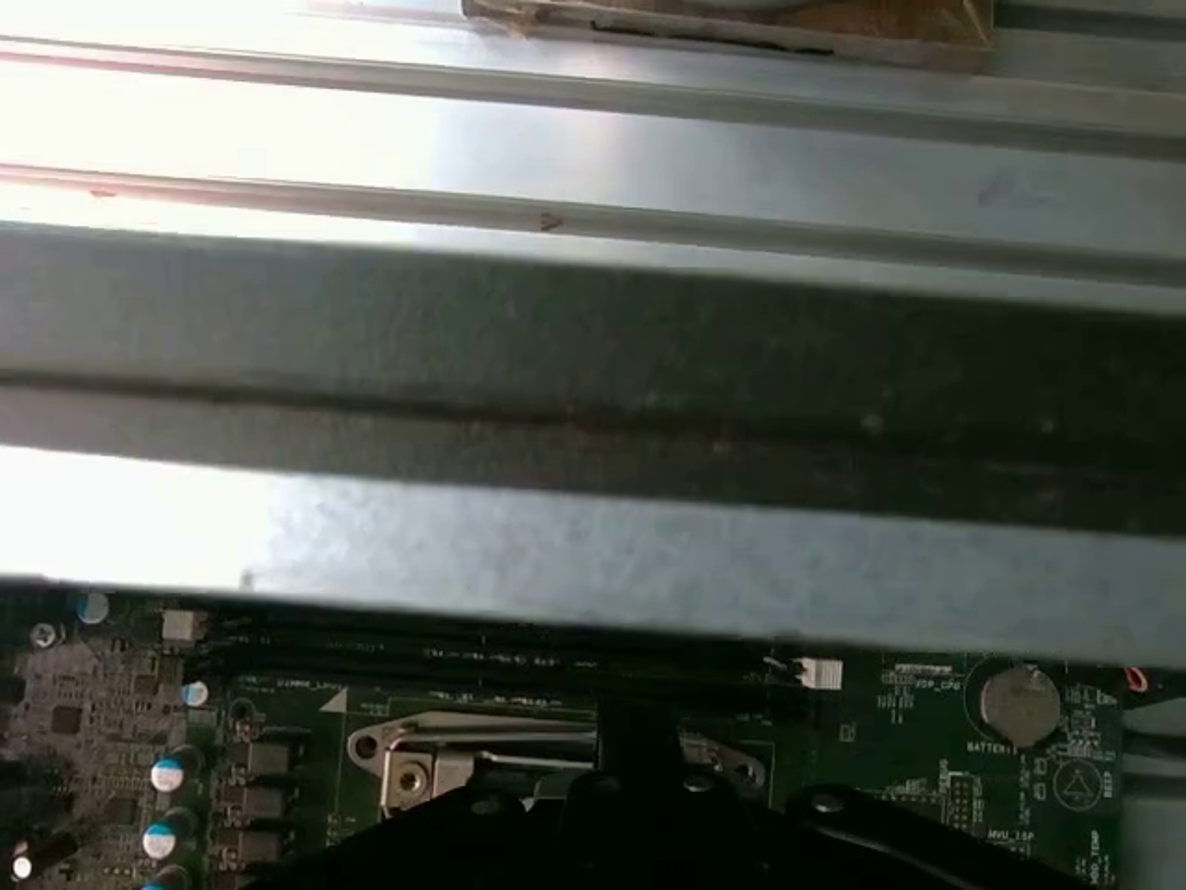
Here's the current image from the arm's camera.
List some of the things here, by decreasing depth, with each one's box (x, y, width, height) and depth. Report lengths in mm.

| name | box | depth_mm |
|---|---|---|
| green computer motherboard | [0, 595, 1123, 295] | 180 |
| silver metal rail | [0, 0, 1186, 664] | 37 |

